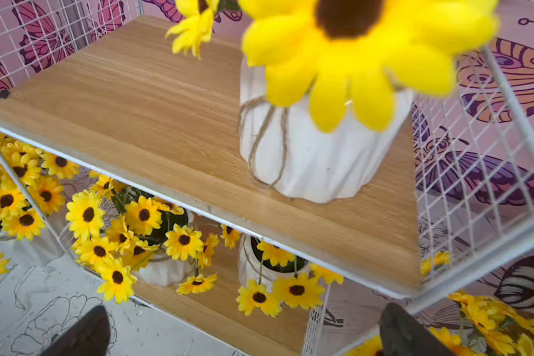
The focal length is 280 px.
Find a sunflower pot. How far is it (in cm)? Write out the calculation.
Location: (318, 166)
Endpoints: (240, 122), (387, 150)
Size in the image = √((387 - 240)² + (150 - 122)²) = 150 px
Physical size ≈ 7.6 cm
Depth = focal length · physical size / size in the image = 280 · 7.6 / 150 = 14.2 cm
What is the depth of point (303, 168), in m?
0.14
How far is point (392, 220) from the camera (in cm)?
15.5
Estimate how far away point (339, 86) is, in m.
0.05
